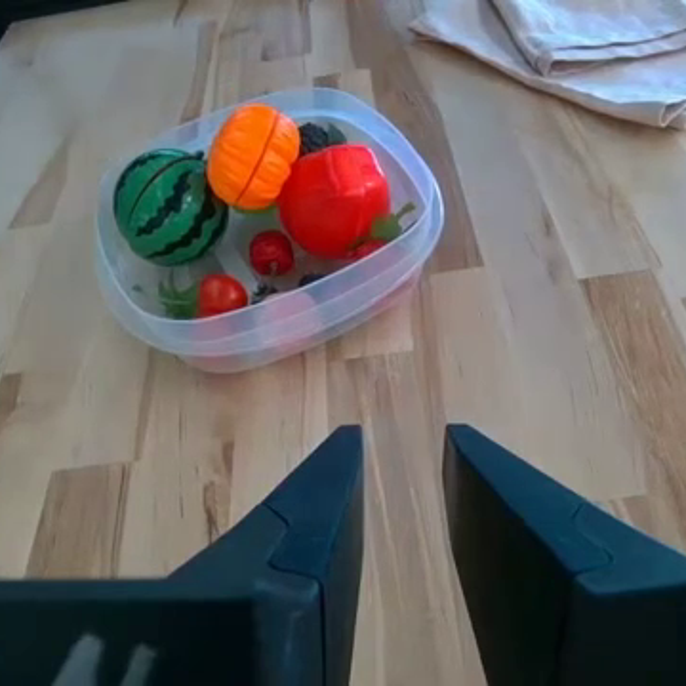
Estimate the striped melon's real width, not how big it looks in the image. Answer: approx. 4.8 cm
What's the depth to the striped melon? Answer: approx. 30.0 cm
